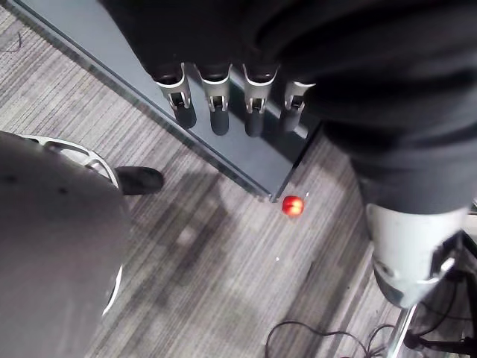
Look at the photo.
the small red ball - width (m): 0.061
